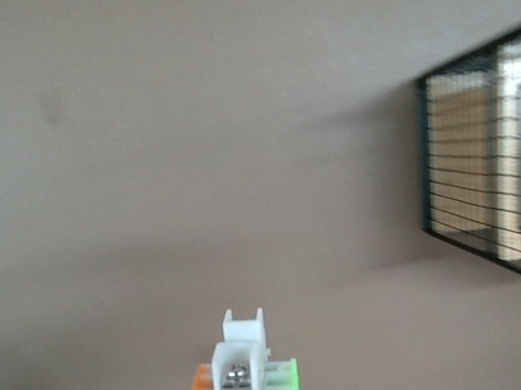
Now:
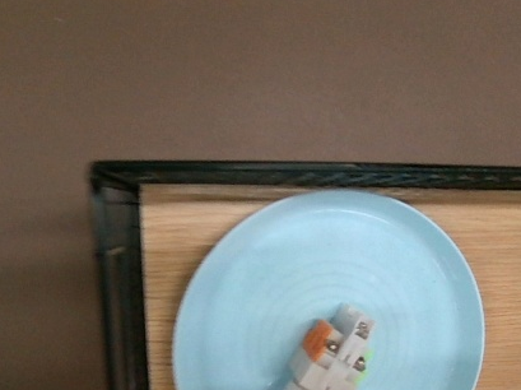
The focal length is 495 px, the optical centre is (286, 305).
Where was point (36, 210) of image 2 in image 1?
[332, 107]
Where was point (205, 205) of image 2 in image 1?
out of view
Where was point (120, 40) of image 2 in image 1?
out of view
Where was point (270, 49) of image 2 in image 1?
out of view
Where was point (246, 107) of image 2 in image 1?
out of view
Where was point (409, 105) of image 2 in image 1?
out of view
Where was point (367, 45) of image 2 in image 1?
out of view
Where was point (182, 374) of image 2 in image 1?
out of view
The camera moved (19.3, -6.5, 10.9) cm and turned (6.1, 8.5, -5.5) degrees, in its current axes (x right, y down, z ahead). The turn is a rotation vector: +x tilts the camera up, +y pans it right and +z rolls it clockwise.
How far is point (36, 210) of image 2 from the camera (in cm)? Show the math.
Same point in image 1: (332, 107)
Lens distortion: small
With the camera's turn undone = (332, 107) rotated by (-6.1, -8.5, 5.5) degrees = (274, 168)
Parallax in x = 274 − 36 = 238 px
Pixels from centre = 274 − 286 = -12 px
Depth = (focal length × move right − pixels from centre × move ahead) ÷ parallax = (495 × 19.3 − (-12) × 10.9) ÷ 238 = (9553.5 − (-130.8)) ÷ 238 = 9684.3 ÷ 238 = 40.7 cm
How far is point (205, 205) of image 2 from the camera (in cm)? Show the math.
Same point in image 1: out of view, so can't triangulate
Depth ≈ 26.9 cm
